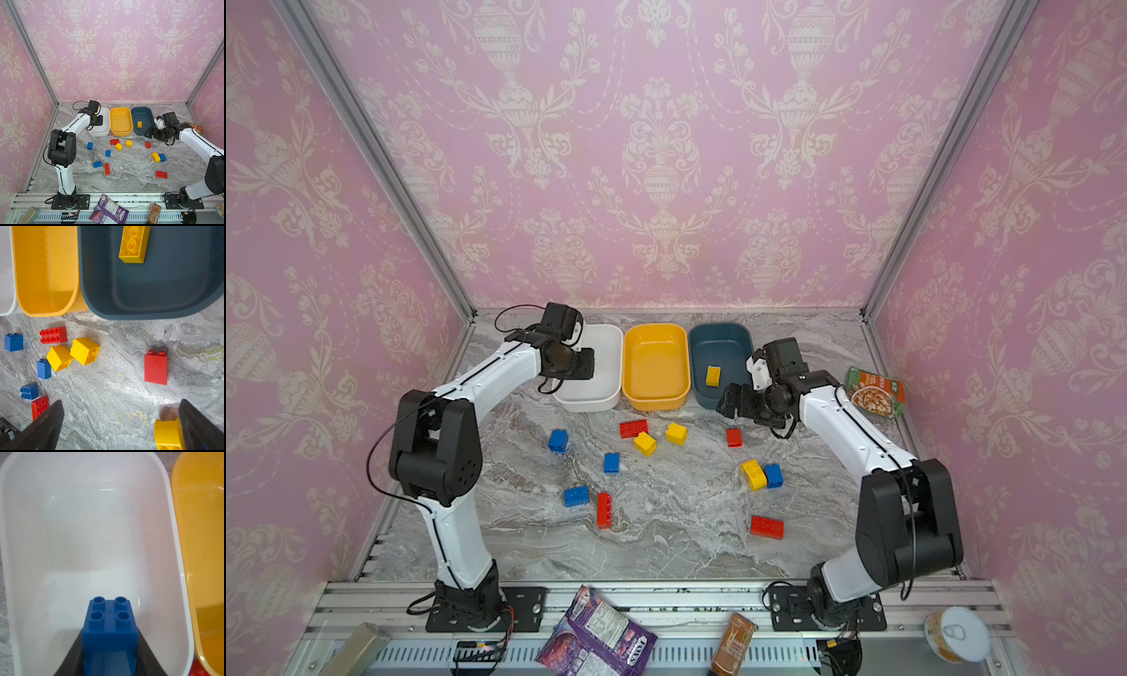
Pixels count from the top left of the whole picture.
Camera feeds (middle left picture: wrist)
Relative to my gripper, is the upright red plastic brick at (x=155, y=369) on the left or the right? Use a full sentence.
For alignment with the upright red plastic brick at (x=155, y=369), the direction of travel is right.

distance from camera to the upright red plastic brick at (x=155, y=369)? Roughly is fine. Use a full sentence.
The distance from the camera to the upright red plastic brick at (x=155, y=369) comes out to 18 cm.

